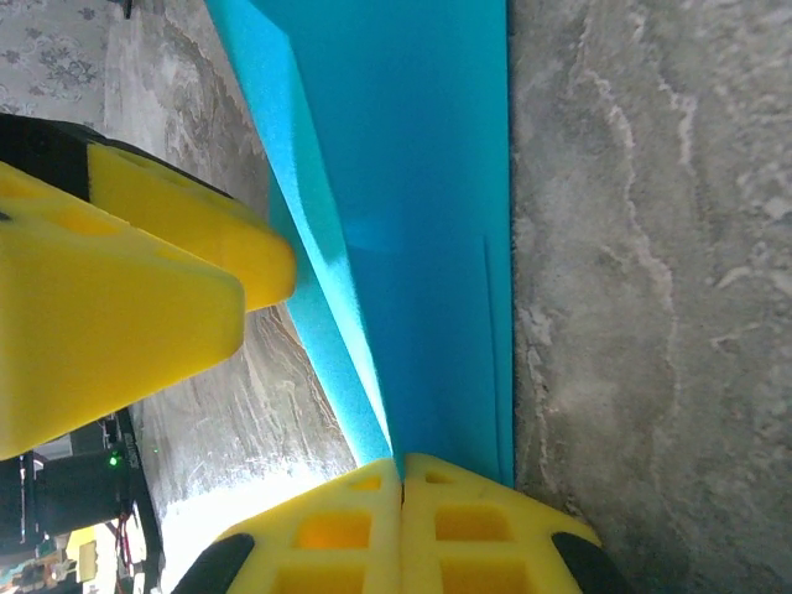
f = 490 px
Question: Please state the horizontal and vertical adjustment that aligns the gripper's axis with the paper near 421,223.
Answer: It's 0.3 centimeters right and 4.8 centimeters up in the gripper's frame.

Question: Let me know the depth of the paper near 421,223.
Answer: About 8.4 centimeters.

